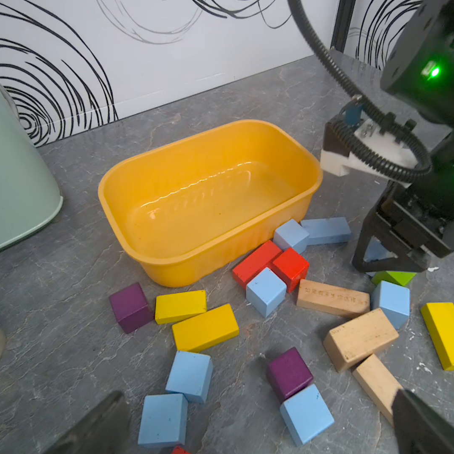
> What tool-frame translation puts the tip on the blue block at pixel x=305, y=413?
Go 0.036 m to the right, 0.128 m down and 0.076 m forward.
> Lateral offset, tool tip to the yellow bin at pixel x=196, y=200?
My estimate is 0.087 m to the left.
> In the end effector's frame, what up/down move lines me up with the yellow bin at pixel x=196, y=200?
For the arm to point straight at the yellow bin at pixel x=196, y=200, its up/down shift in the gripper frame is 0.048 m down.
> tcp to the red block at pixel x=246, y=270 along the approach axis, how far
Looks like 0.202 m.
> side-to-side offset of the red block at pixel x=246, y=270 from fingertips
Roughly 0.014 m to the left for the red block at pixel x=246, y=270.
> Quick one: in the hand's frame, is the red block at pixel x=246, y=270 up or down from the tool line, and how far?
For the arm to point straight at the red block at pixel x=246, y=270, its up/down shift in the gripper's frame is 0.087 m down.
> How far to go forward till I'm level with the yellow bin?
The yellow bin: 0.306 m.
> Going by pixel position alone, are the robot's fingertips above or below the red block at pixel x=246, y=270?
The robot's fingertips appear below the red block at pixel x=246, y=270 in the image.
